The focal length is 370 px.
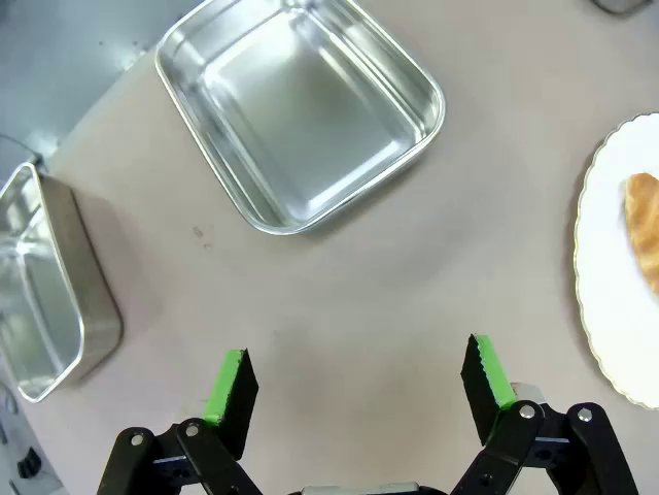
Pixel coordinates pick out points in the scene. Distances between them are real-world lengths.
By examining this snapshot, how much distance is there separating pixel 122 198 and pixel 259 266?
138 millimetres

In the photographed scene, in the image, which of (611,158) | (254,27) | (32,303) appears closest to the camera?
(611,158)

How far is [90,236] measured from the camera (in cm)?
27.8

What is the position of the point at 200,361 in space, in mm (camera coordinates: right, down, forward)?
(-93, 78, 252)

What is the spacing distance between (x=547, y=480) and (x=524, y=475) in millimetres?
21

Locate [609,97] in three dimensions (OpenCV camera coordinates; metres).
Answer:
(0.216, -0.120, 0.212)

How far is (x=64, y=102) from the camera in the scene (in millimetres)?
1468

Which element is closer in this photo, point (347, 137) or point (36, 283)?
point (347, 137)

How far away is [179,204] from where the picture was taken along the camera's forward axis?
0.26 meters

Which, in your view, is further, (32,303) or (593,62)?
(32,303)

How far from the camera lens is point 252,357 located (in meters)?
0.24

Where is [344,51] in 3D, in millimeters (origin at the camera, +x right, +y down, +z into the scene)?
(11, -149, 248)

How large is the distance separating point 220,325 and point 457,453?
0.610ft

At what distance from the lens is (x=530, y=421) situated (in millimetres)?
83

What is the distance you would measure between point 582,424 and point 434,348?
147 mm

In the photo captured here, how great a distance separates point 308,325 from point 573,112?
0.797 feet

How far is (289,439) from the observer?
0.24 m

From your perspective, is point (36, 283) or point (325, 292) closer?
point (325, 292)

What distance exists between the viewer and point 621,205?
196mm

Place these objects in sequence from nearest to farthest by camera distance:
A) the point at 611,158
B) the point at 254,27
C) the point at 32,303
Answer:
1. the point at 611,158
2. the point at 254,27
3. the point at 32,303

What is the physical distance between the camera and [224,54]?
9.99 inches

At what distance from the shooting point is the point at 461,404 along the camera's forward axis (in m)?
0.22

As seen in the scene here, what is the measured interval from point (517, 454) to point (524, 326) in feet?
0.54
